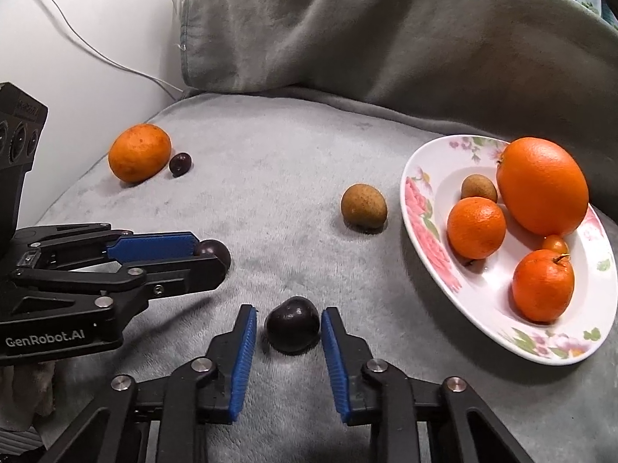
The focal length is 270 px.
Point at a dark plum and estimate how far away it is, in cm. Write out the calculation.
Pixel: (292, 325)
Edge pixels: (268, 341), (318, 312)
Size in pixels = √((318 − 268)² + (341 − 312)²) = 58 px
Real size ≈ 2.7 cm
Depth = focal length × real size / size in pixels = 270 × 2.7 / 58 = 12.6 cm
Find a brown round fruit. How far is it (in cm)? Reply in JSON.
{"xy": [476, 186], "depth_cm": 14.2}
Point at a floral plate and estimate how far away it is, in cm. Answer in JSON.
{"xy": [435, 172], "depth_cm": 15.8}
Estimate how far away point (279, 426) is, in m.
0.101
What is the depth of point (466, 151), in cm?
16.5
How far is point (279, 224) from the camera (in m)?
0.181
